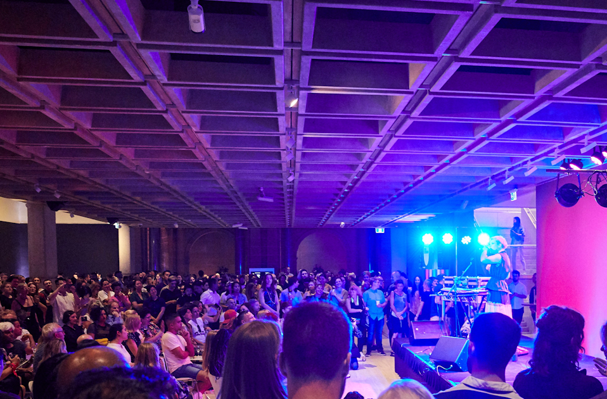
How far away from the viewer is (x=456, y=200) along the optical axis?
12996mm

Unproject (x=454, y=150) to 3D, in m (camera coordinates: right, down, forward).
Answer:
(2.13, -0.69, 6.74)

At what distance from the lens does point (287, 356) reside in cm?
136

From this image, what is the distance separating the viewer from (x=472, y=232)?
1471cm

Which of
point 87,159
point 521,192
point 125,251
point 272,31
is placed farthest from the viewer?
point 125,251

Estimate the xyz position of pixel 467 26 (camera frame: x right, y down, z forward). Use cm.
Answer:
(108, -113, 317)

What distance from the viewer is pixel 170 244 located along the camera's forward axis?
86.8 ft

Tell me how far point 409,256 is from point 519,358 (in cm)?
1558

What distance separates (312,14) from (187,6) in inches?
40.0

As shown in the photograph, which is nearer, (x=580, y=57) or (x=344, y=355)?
(x=344, y=355)

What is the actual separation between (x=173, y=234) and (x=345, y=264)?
9550 mm

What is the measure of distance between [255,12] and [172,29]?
0.59 meters

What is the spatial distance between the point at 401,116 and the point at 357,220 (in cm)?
1523

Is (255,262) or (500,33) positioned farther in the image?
(255,262)

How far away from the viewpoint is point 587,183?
7844mm

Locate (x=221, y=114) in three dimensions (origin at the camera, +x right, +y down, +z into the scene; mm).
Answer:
(-820, -848, 4984)

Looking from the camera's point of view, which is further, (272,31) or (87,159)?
(87,159)

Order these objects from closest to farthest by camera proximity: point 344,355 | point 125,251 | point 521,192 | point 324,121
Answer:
point 344,355 → point 324,121 → point 521,192 → point 125,251

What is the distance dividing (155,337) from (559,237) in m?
7.33

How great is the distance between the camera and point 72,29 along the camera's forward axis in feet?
11.0

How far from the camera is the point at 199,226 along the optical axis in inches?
885

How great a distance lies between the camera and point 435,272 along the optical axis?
678 inches

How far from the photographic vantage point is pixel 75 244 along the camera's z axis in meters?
23.8
